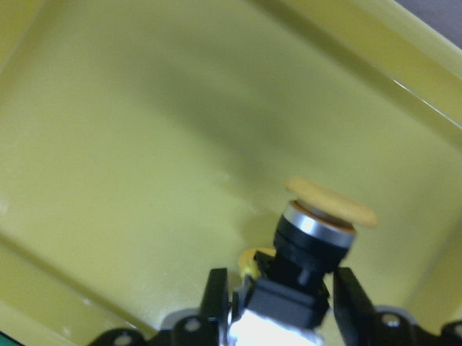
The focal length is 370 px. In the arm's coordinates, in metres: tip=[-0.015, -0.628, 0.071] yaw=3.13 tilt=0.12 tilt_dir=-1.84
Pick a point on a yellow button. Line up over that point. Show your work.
Yellow button: at (314, 240)
Going straight down, the gripper lands at: (279, 289)
Gap right in the picture ≈ 0.012 m
Gap up in the picture ≈ 0.027 m
Picture right, in the arm's axes = (cos(yaw), sin(yaw)) = (cos(3.13), sin(3.13)) = (-1.000, 0.012)
Picture up, in the arm's axes = (-sin(yaw), cos(yaw)) = (-0.012, -1.000)
Move = gap right * picture right + gap up * picture up = 0.012 * (-1.000, 0.012) + 0.027 * (-0.012, -1.000) = (-0.012, -0.027) m
Goal = tip + move = (-0.015, -0.628) + (-0.012, -0.027) = (-0.027, -0.655) m
Length of the move = sqrt((-0.012)^2 + (-0.027)^2) = 0.030 m
Already lined up (within 0.02 m)? 0.030 >= 0.02, so no
